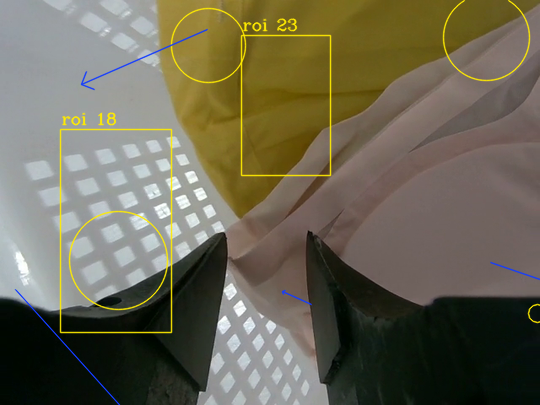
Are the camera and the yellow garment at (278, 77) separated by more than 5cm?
Yep.

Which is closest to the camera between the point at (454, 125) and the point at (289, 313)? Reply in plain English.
The point at (454, 125), by the look of it.

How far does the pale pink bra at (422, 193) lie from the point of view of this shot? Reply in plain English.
That's 14.2cm.

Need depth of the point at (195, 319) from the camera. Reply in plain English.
I'd estimate 9.4cm.

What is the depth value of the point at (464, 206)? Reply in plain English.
About 14.2cm.

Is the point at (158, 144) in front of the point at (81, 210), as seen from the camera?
Nope.

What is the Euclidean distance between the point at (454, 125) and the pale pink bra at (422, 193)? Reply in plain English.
3.0cm or so.

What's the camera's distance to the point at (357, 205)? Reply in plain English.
About 14.5cm.

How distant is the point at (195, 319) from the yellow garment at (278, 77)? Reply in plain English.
My estimate is 9.7cm.

